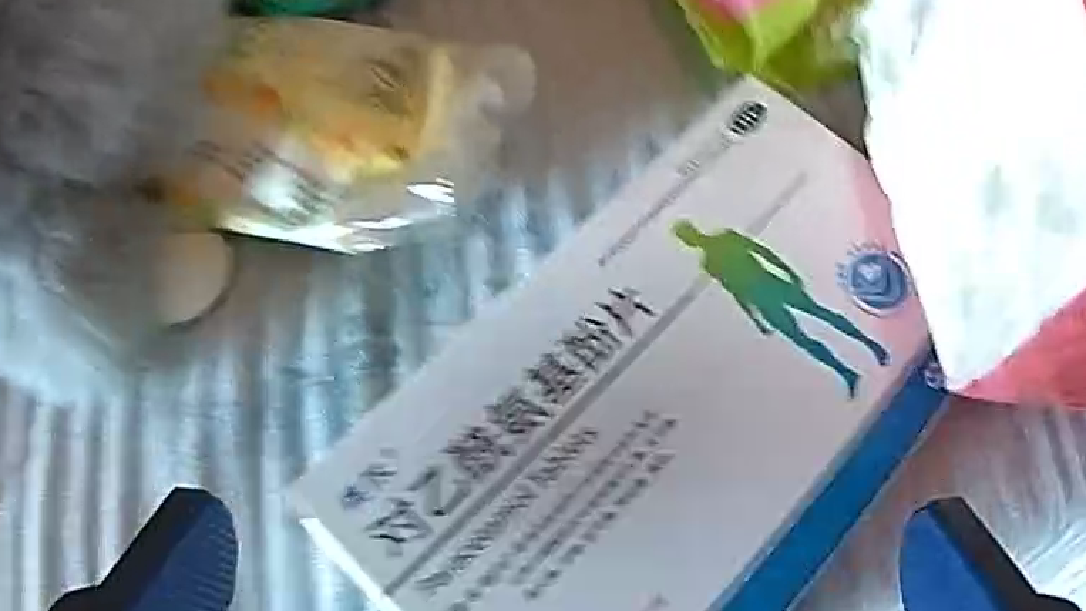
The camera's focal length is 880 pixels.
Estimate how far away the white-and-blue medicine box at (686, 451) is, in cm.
14.9
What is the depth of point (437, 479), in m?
0.14
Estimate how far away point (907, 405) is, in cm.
14.0
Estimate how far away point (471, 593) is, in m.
0.12
